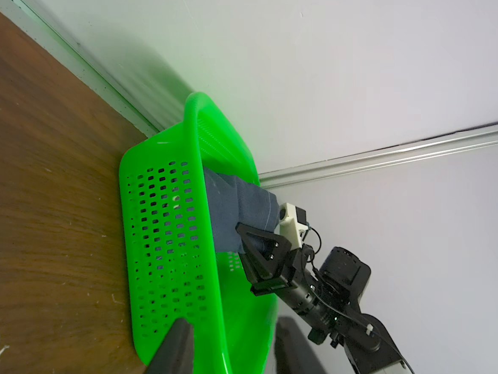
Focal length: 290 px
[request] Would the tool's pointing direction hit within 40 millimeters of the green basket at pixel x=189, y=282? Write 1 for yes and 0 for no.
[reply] 0
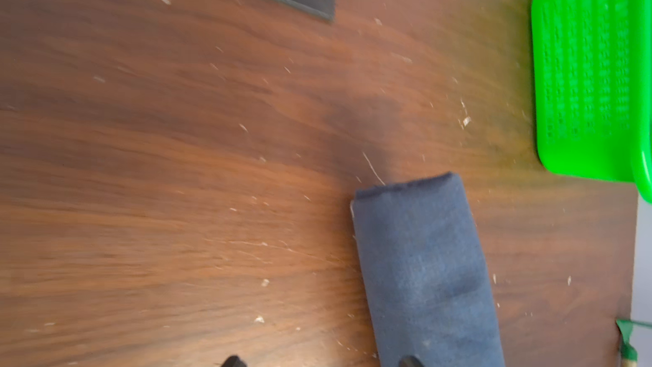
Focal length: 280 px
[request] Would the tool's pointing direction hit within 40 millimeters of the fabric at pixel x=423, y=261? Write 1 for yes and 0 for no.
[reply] 0
